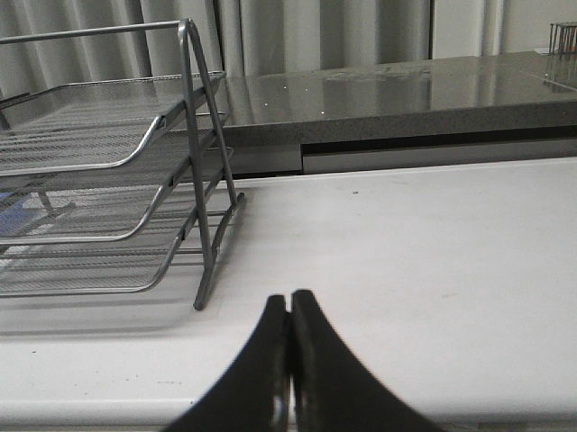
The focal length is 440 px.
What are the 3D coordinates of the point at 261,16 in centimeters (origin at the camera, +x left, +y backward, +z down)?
(6.7, -120.4, -51.0)

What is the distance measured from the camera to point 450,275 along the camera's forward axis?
1.515 ft

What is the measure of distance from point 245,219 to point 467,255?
292 mm

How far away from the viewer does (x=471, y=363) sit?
354 millimetres

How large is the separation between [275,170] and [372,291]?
367 mm

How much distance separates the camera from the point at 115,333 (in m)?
0.426

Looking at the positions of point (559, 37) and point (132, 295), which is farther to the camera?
point (559, 37)

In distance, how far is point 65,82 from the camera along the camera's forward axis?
135.8 centimetres

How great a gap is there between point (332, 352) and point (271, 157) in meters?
0.683

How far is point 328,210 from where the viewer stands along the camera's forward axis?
0.629 metres

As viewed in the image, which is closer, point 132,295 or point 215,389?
point 215,389

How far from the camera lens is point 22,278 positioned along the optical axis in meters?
0.528

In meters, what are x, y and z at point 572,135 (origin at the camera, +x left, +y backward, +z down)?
(-0.458, -0.715, -0.112)

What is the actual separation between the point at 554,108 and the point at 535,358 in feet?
1.566

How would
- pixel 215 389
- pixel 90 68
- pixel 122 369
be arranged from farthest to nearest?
pixel 90 68 → pixel 122 369 → pixel 215 389

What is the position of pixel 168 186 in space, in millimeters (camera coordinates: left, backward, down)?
(109, -413, -18)

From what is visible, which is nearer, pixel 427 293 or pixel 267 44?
pixel 427 293

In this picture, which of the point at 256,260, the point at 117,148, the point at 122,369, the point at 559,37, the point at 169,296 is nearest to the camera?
the point at 122,369

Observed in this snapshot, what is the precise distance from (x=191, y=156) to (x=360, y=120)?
33.7 cm

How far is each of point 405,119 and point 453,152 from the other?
103 millimetres

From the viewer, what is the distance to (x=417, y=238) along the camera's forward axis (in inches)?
21.06

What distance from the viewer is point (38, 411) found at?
352 mm

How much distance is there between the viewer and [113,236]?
38.3cm
